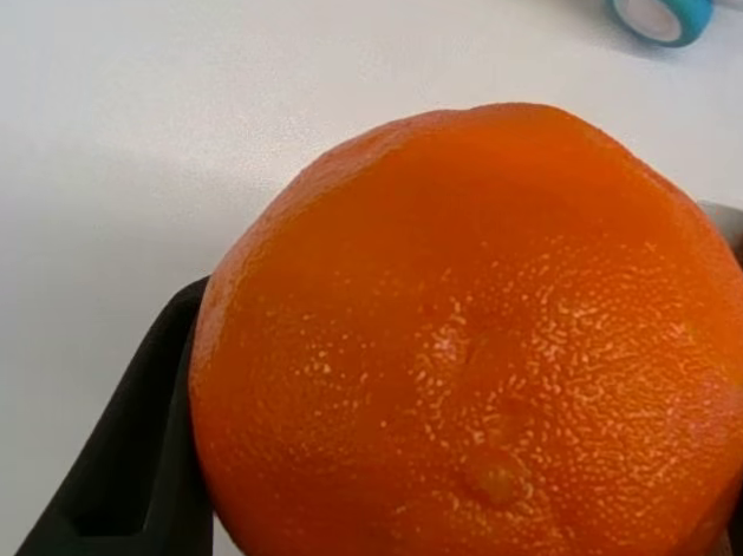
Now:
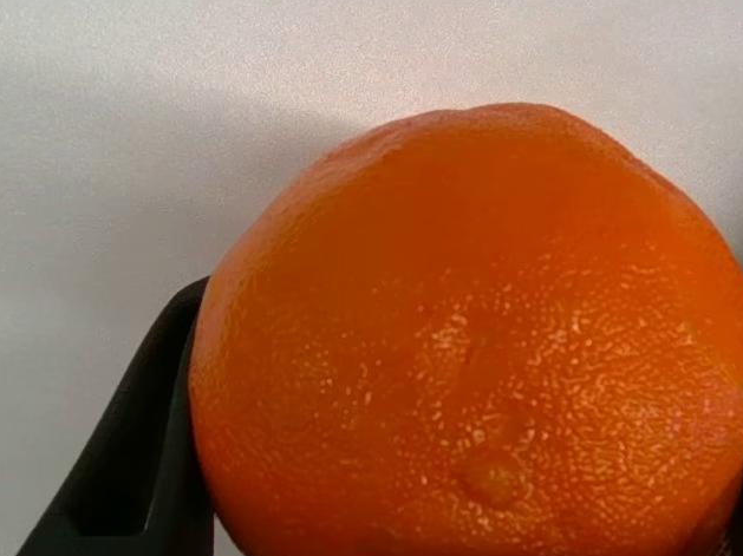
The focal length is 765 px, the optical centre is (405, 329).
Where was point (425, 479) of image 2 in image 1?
moved
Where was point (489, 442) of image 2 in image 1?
moved
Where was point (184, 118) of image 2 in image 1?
[218, 244]
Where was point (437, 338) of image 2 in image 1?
moved
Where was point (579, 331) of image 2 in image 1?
moved
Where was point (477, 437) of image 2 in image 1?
moved
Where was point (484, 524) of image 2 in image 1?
moved
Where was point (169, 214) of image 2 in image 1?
hidden
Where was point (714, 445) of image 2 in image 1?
on the gripper
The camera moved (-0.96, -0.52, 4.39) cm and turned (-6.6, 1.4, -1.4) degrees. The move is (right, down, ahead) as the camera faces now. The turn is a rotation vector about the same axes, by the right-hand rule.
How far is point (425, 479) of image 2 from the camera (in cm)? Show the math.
In image 1: it moved, so can't triangulate
Depth ≈ 7.3 cm
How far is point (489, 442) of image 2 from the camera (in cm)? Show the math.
In image 1: it moved, so can't triangulate
Depth ≈ 7.3 cm
